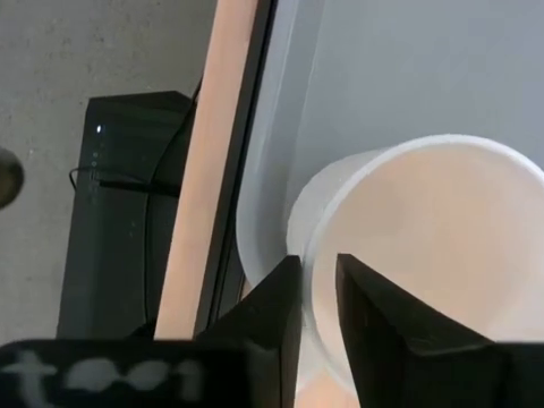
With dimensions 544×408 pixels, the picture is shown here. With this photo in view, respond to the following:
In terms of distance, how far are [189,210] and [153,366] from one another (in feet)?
0.540

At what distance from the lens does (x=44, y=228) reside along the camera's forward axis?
1145mm

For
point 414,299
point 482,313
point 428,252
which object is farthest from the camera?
point 428,252

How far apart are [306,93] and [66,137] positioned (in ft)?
3.704

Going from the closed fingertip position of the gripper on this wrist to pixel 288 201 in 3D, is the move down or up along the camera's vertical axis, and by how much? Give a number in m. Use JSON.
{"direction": "up", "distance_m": 0.022}

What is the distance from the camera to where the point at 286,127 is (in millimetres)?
194

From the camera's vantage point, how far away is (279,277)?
0.087m

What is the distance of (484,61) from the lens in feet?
0.612

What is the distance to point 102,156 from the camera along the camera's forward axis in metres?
0.520

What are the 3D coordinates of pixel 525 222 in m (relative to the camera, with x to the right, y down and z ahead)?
(0.082, 0.006, 0.114)

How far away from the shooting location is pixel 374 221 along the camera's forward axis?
172mm

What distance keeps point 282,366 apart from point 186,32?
1163 millimetres

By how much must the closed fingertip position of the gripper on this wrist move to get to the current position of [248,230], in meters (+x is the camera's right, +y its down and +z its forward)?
(-0.027, -0.007, 0.076)

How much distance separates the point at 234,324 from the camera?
65 millimetres

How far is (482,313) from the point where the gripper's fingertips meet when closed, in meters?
0.068

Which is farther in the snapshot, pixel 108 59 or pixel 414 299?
pixel 108 59

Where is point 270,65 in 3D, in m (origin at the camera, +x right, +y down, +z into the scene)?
(-0.001, -0.069, 0.182)

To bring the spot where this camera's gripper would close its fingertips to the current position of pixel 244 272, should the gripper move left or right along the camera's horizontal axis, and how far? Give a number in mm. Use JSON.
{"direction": "left", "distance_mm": 30}

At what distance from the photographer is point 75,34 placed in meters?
1.100

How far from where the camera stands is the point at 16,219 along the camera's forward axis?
45.43 inches

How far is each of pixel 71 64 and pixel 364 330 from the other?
50.11 inches

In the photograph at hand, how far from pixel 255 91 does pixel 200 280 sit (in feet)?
0.332

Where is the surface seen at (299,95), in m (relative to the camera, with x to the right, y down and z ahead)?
(0.015, -0.057, 0.194)

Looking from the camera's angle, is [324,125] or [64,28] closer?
[324,125]

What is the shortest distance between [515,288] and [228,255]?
0.128 metres

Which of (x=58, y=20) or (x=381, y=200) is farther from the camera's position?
(x=58, y=20)

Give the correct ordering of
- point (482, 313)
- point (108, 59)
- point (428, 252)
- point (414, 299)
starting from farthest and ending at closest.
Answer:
point (108, 59) > point (428, 252) > point (482, 313) > point (414, 299)
